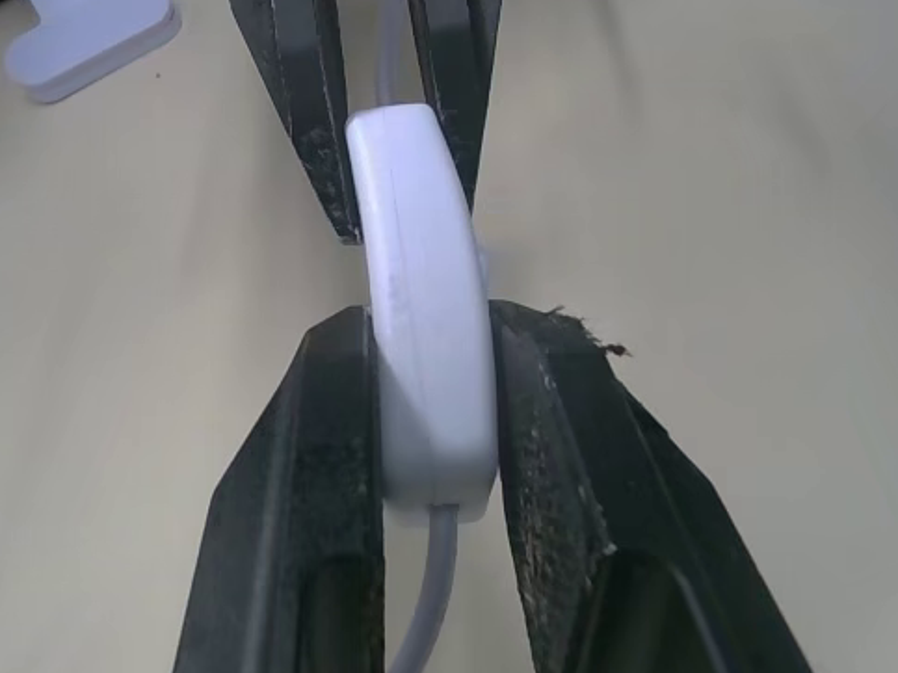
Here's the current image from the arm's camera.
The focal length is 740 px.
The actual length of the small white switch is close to 50 millimetres.
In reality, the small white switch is 13 millimetres wide.
